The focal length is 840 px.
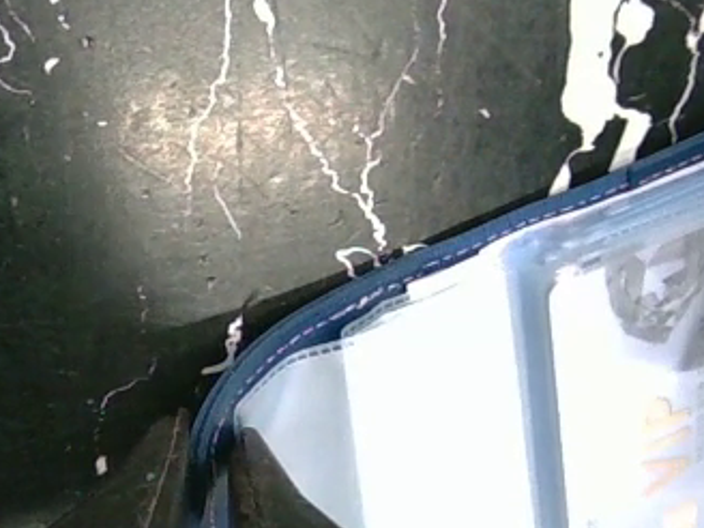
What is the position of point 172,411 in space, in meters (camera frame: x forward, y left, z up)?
(0.151, 0.033, -0.027)

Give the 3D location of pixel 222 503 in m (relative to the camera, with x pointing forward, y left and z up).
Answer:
(0.152, 0.024, -0.044)

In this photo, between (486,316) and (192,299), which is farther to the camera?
(486,316)

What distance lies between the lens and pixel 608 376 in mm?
178

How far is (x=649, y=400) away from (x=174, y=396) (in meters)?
0.10

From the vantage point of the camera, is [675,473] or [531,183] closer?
[531,183]

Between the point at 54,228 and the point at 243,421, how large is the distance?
4.8 cm

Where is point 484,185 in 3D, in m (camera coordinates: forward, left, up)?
(0.160, -0.023, 0.014)

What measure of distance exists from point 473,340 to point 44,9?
0.10 m

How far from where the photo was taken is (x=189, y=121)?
132 millimetres

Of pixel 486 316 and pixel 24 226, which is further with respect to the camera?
pixel 486 316

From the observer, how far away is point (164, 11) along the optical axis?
12.4 cm

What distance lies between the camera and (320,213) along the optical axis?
0.15m

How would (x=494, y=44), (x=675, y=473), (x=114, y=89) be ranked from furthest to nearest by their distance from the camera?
1. (x=675, y=473)
2. (x=494, y=44)
3. (x=114, y=89)

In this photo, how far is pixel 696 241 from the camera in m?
0.17

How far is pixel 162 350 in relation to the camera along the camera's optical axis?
0.14 metres

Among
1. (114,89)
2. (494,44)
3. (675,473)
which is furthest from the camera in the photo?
(675,473)

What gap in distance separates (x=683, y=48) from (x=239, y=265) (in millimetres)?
90

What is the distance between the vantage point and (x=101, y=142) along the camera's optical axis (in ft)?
0.42

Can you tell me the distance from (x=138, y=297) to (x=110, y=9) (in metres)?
0.05

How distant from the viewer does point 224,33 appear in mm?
129

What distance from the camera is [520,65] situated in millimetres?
153
